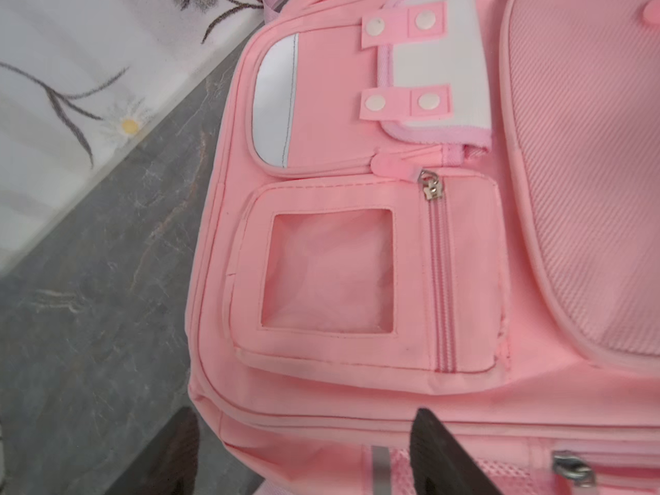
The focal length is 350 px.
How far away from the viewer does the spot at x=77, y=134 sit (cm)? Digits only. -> 39.3
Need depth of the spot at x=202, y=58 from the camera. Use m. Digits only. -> 0.407
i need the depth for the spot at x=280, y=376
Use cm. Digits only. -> 19.1
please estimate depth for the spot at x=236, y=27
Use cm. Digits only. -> 40.3
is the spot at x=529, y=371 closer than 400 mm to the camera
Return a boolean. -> True
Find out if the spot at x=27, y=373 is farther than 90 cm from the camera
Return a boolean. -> False
